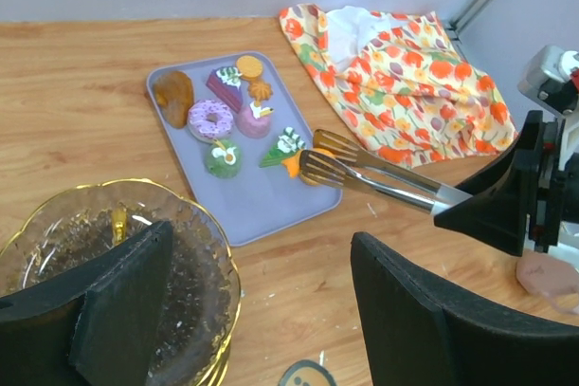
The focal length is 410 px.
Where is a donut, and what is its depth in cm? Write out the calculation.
Position in the image: (209, 112)
Opposite edges: (189, 126), (232, 112)
Span in pixels = sqrt((232 - 189)^2 + (126 - 112)^2) = 45 px
True span ≈ 6.6 cm
Distance = focal length * true span / span in pixels = 410 * 6.6 / 45 = 60.1 cm
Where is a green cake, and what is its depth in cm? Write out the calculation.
Position in the image: (224, 156)
Opposite edges: (223, 138), (223, 177)
Span in pixels = 177 - 138 = 39 px
True span ≈ 5.5 cm
Distance = focal length * true span / span in pixels = 410 * 5.5 / 39 = 57.8 cm
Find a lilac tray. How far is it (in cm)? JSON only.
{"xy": [260, 202], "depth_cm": 59.8}
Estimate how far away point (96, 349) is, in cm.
8.3
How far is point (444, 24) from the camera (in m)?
0.957
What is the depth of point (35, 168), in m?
0.529
